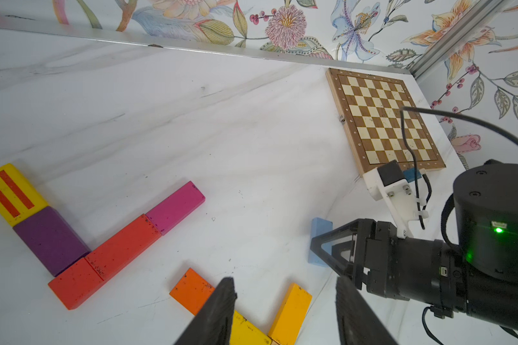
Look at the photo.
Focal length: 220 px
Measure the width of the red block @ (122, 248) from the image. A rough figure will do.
3 cm
